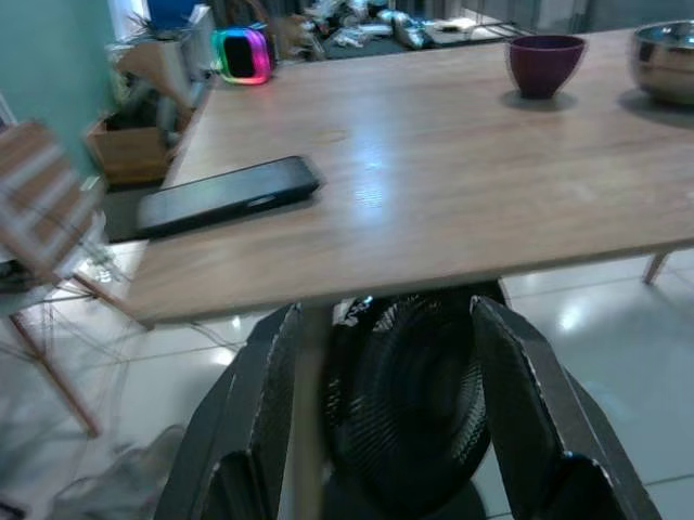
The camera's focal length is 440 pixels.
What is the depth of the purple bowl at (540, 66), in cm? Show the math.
Physical size ≈ 7.2 cm
Edges: (511, 66), (575, 66)
Apparent size = 575 - 511 = 64 px
Depth = focal length · physical size / apparent size = 440 · 7.2 / 64 = 49.5 cm
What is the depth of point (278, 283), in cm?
27.6
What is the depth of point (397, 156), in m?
0.425
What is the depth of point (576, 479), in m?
0.066
